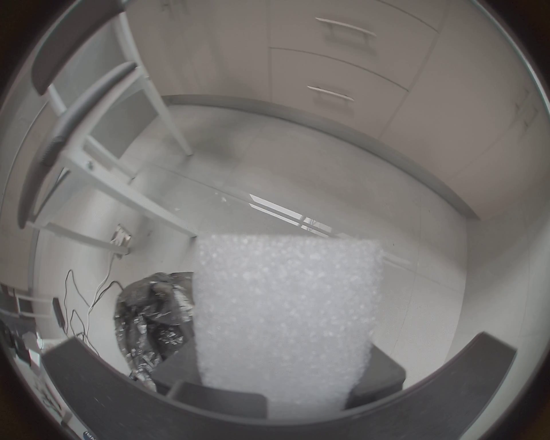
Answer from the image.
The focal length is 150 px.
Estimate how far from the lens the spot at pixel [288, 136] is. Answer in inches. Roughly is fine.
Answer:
23
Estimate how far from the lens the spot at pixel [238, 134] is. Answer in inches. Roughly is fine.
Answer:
24
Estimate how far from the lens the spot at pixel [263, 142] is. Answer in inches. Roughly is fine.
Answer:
23
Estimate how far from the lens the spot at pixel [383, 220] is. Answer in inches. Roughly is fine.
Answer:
19
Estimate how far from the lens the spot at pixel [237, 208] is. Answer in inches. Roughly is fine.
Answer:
19
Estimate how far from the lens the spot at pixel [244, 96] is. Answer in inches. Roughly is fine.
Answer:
21
